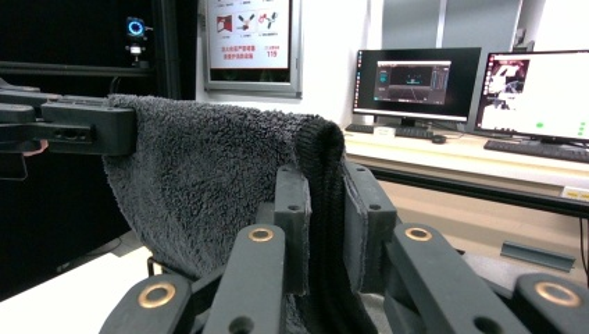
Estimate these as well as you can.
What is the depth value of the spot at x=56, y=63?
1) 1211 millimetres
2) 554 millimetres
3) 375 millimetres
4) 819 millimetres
1)
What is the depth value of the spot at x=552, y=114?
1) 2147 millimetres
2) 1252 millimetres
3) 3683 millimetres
2)
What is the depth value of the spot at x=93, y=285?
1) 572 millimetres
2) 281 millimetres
1)
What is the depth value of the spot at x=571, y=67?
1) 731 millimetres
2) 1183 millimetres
2)
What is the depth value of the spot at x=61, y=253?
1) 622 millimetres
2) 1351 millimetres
2)
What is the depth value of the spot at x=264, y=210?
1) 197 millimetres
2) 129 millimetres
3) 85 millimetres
3)
